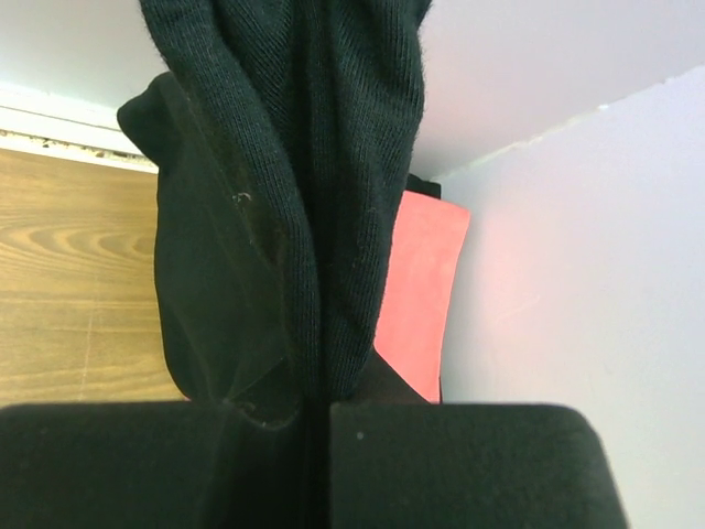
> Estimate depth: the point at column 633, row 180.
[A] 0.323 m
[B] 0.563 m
[A]
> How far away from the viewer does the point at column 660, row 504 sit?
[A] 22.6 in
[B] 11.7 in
[B]
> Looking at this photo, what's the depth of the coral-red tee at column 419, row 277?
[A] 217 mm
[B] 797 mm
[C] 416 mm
[C]
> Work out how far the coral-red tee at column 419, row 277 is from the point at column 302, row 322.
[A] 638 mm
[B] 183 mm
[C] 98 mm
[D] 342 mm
[D]
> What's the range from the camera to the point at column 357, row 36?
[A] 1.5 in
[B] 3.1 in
[B]
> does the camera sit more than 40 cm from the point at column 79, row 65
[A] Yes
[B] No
[B]
